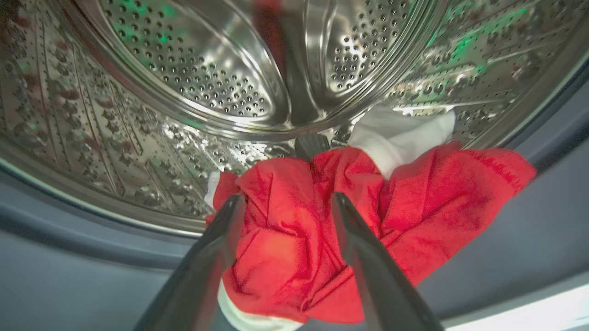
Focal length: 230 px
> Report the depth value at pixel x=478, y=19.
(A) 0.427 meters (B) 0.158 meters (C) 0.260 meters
C
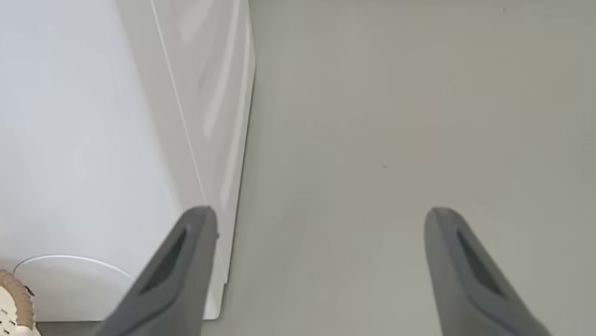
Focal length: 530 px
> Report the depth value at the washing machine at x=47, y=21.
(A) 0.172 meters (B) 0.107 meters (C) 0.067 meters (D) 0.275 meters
D
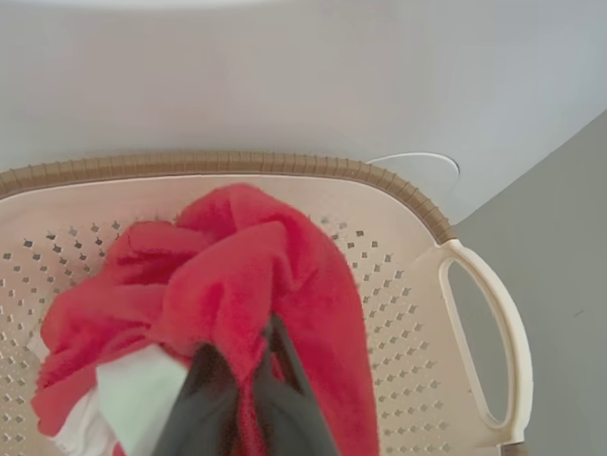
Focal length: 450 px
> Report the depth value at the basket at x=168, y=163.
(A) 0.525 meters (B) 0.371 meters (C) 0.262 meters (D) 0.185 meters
C
